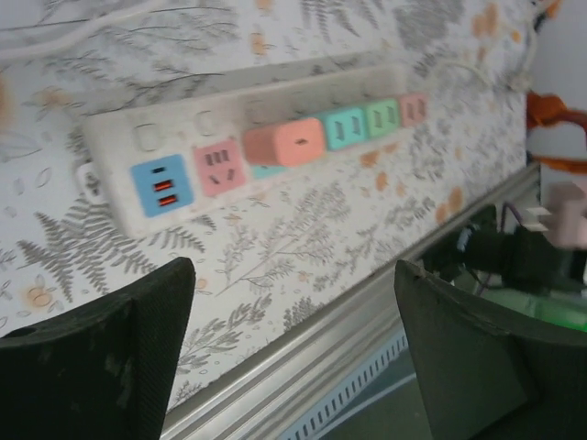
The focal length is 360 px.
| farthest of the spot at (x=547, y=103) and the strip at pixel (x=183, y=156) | the spot at (x=547, y=103) |
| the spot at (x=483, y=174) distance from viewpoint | 0.564 m |
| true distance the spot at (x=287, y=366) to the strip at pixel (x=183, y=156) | 0.237 m |
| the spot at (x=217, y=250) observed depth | 0.295 m |
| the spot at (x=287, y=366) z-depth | 0.361 m |
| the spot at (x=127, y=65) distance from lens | 0.235 m |
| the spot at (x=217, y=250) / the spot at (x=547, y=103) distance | 0.684 m |
